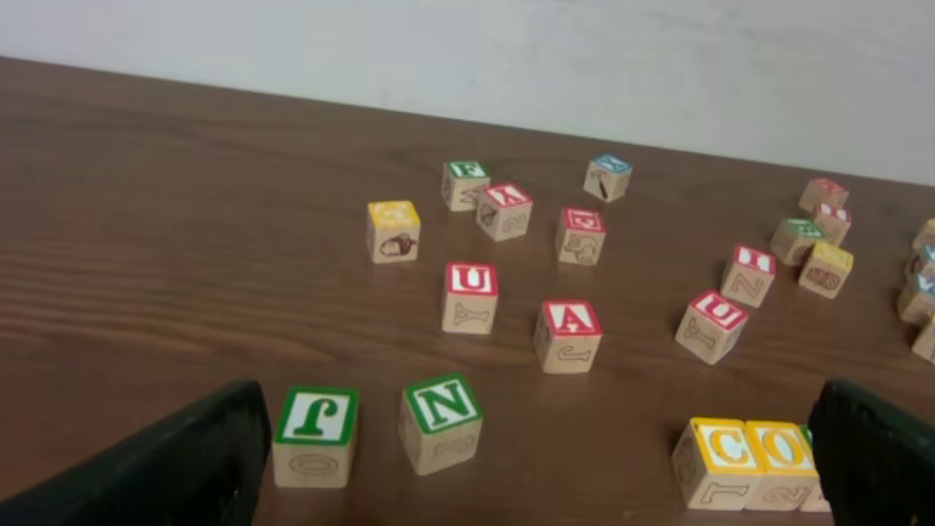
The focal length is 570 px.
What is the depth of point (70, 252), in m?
0.336
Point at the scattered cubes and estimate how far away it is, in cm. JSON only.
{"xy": [570, 334], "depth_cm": 31.5}
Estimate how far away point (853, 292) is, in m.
0.468
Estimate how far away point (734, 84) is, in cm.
63.1
